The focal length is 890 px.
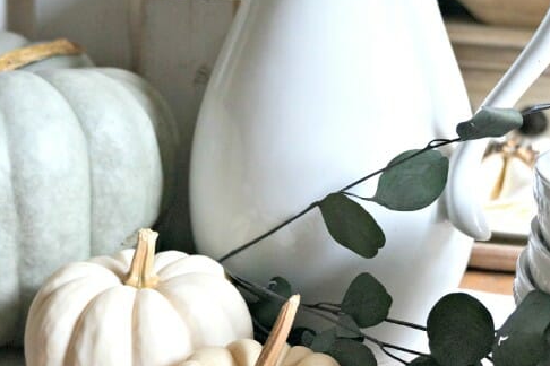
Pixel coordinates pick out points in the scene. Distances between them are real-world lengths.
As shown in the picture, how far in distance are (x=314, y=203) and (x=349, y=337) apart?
3.5 inches

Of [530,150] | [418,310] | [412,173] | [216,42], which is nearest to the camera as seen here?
[412,173]

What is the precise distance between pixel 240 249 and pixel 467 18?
1907 millimetres

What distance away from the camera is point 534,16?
6.96ft

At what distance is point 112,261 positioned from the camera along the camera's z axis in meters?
0.59

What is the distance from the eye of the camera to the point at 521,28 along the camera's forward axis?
7.03 feet

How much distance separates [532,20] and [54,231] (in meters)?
1.74

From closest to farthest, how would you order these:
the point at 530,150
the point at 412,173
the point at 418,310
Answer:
the point at 412,173
the point at 418,310
the point at 530,150

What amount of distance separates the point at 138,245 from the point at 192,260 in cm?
5

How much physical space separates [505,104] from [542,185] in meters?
0.09

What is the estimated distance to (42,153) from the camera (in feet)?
2.05

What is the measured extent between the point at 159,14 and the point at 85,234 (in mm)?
231

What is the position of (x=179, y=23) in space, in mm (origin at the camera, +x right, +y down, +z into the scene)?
(-82, -139, 789)

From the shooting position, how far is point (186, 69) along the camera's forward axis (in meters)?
0.80

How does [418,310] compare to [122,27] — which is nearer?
[418,310]

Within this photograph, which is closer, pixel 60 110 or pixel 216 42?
pixel 60 110

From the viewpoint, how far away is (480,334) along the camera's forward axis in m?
0.46

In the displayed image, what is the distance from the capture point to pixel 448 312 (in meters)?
0.47

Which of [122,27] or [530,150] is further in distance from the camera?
[530,150]

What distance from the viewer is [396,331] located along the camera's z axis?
1.98 ft

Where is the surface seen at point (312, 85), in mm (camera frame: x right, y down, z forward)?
(24, -63, 571)

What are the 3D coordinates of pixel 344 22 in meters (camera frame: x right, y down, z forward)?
(0.04, -0.10, 0.57)

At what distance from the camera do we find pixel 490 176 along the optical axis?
40.0 inches
